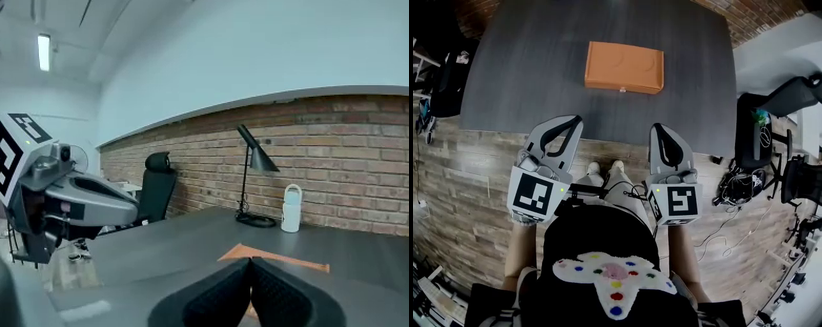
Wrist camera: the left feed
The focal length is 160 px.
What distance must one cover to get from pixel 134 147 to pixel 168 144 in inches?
37.06

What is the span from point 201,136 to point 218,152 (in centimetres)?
23.9

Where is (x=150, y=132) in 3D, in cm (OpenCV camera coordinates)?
(-63.8, -35.9, 192.1)

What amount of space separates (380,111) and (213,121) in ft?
3.440

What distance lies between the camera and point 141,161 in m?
2.100

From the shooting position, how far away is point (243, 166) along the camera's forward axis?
99.5cm

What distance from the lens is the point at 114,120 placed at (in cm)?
271.7

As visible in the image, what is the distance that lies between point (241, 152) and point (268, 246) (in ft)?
2.061

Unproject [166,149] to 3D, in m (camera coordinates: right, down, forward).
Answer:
(-0.382, -0.138, 1.650)

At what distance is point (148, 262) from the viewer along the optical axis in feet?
1.503

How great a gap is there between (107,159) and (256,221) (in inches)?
144.72

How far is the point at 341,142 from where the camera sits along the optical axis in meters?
0.586

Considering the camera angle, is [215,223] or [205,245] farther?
[215,223]

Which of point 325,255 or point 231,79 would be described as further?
point 231,79

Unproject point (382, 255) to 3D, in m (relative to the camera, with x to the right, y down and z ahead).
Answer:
(0.602, 0.324, 0.271)

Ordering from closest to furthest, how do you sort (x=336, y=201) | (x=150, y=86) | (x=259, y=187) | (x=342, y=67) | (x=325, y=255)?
(x=325, y=255) < (x=342, y=67) < (x=336, y=201) < (x=259, y=187) < (x=150, y=86)

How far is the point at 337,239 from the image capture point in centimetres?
47.0

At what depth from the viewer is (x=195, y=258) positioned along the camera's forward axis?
483 millimetres

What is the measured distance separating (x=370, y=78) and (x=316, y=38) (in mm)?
348

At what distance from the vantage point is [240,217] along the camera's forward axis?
0.810 metres

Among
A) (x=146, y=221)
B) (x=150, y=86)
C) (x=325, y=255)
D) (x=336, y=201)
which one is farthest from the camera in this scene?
(x=150, y=86)

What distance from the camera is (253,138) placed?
30.85 inches

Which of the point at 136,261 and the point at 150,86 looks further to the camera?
the point at 150,86
